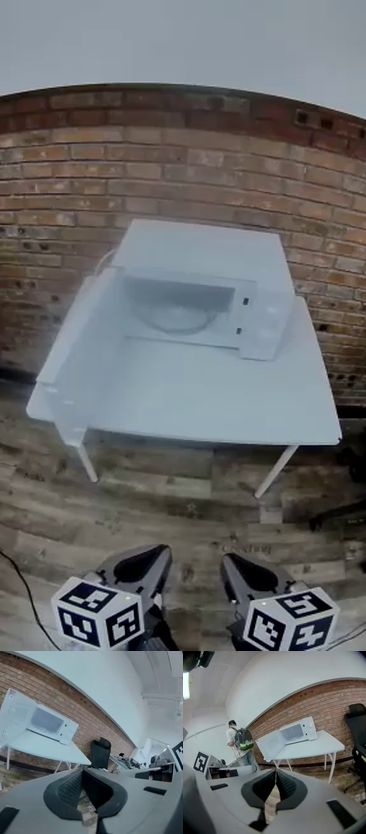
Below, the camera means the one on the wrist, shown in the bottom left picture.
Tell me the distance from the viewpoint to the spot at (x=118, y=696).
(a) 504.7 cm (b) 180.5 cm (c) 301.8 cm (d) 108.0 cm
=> (d)
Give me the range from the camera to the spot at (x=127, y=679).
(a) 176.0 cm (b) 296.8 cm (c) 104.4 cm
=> (c)
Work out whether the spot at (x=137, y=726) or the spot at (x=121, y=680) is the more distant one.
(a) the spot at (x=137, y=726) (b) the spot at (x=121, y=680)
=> (a)
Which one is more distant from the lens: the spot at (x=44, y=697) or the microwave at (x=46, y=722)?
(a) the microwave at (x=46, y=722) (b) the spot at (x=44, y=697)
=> (b)
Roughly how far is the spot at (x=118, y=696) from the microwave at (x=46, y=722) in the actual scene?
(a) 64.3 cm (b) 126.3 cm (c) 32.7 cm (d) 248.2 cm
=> (b)
